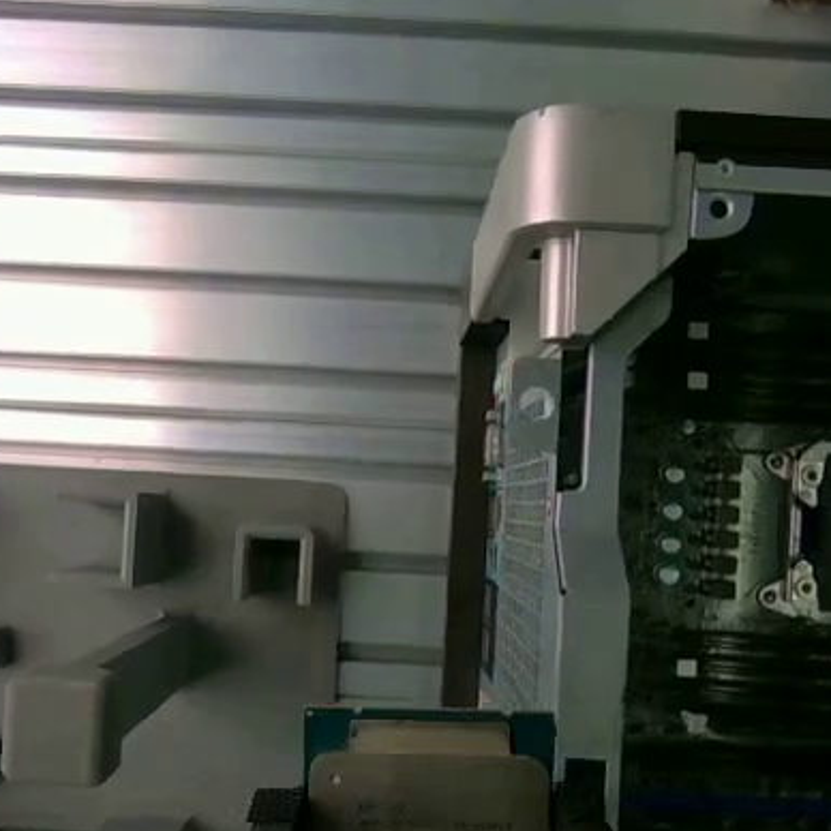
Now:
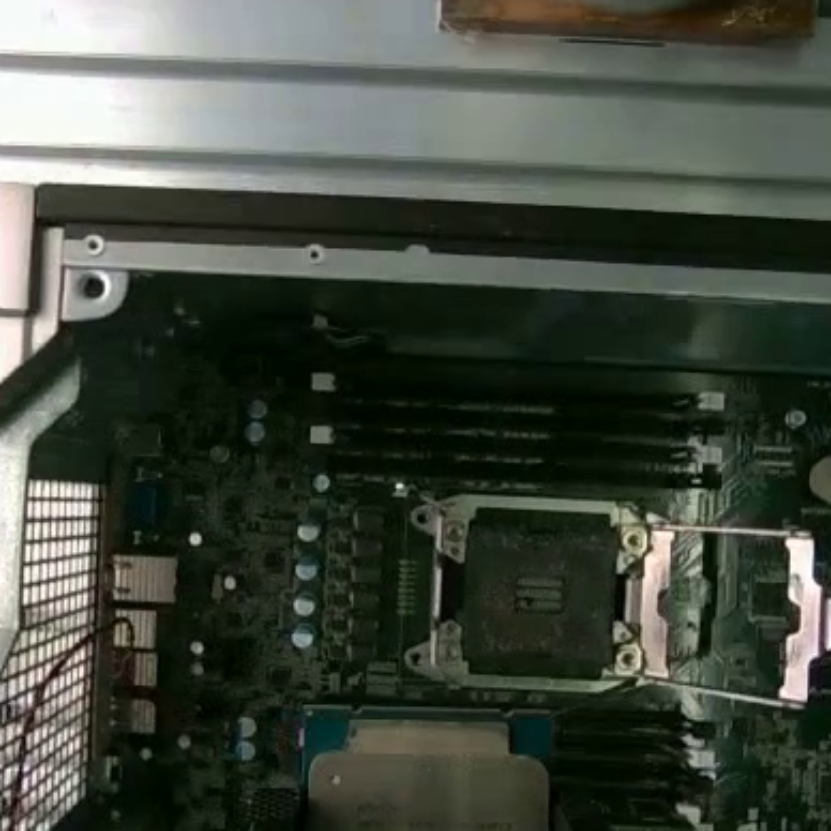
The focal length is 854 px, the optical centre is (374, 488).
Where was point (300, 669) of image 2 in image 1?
[658, 606]
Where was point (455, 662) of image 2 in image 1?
[807, 600]
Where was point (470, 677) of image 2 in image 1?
[820, 615]
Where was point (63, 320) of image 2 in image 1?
[691, 238]
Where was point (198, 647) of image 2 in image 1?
hidden
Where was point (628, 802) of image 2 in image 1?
out of view
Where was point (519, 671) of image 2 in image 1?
out of view
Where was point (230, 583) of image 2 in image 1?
hidden
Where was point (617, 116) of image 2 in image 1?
out of view
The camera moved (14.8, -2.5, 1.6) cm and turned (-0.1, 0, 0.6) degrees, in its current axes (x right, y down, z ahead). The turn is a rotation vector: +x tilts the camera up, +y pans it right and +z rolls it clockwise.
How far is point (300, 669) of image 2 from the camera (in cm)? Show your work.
Match in image 1: (658, 606)
Lens distortion: small
Without the rotation = (658, 606) rotated by (0.1, 0, -0.6) degrees = (659, 602)
Parallax in x = 659 − 300 = 359 px
Pixels from centre = 659 − 374 = 285 px
Depth = (focal length × move right − pixels from centre × move ahead) / parallax = (854 × 14.8 − 285 × 1.6) / 359 = (12639.2 − 456) / 359 = 12183.2 / 359 = 33.9 cm
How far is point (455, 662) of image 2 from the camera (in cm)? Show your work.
Match in image 1: (807, 600)
Lens distortion: small
Without the rotation = (807, 600) rotated by (0.1, 0, -0.6) degrees = (808, 594)
Parallax in x = 808 − 455 = 353 px
Pixels from centre = 808 − 374 = 434 px
Depth = (focal length × move right − pixels from centre × move ahead) / parallax = (854 × 14.8 − 434 × 1.6) / 353 = (12639.2 − 694.4) / 353 = 11944.8 / 353 = 33.8 cm
